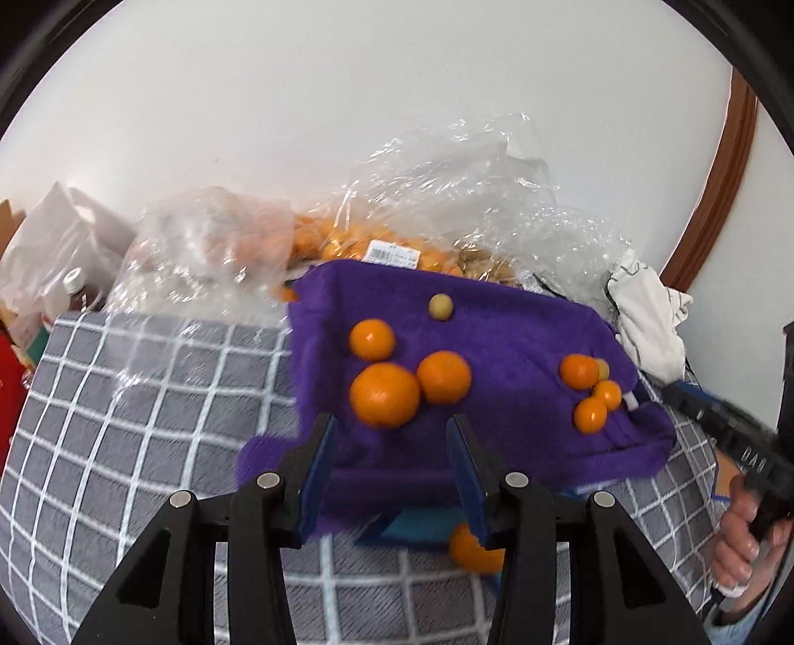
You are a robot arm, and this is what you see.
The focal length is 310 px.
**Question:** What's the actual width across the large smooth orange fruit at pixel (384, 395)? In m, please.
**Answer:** 0.044 m.

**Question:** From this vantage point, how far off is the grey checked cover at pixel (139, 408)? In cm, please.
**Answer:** 15.9 cm.

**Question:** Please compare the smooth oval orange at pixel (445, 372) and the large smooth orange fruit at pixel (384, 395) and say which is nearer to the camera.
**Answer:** The large smooth orange fruit.

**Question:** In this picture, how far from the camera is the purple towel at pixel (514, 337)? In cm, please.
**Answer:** 30.1 cm.

